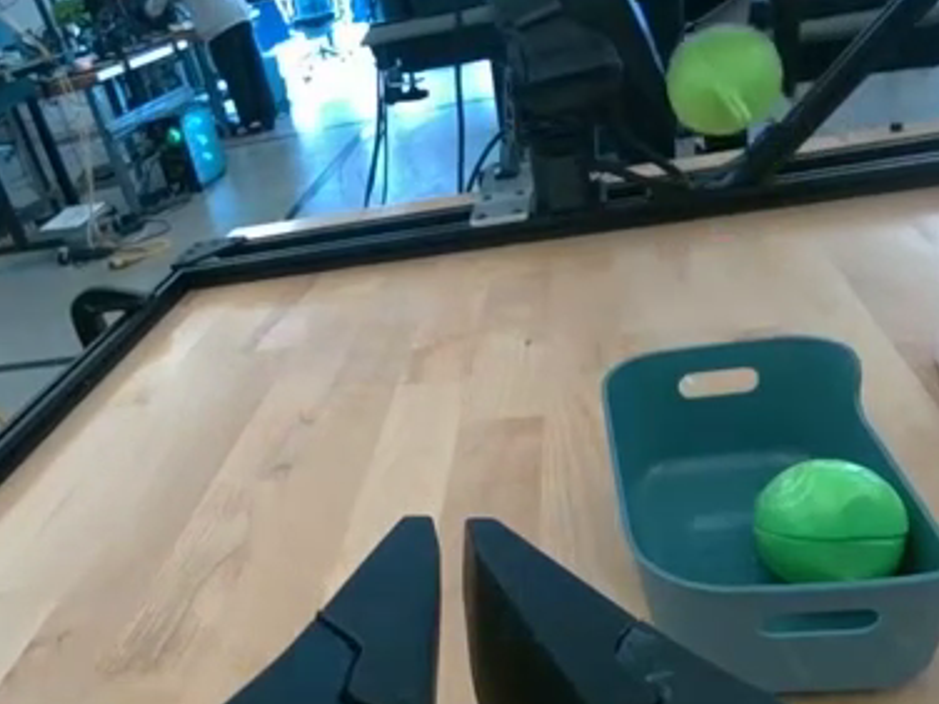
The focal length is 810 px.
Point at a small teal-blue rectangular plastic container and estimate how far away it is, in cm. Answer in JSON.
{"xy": [805, 637], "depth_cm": 25.2}
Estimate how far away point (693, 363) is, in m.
0.364
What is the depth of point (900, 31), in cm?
62.0
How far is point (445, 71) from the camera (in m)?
1.269
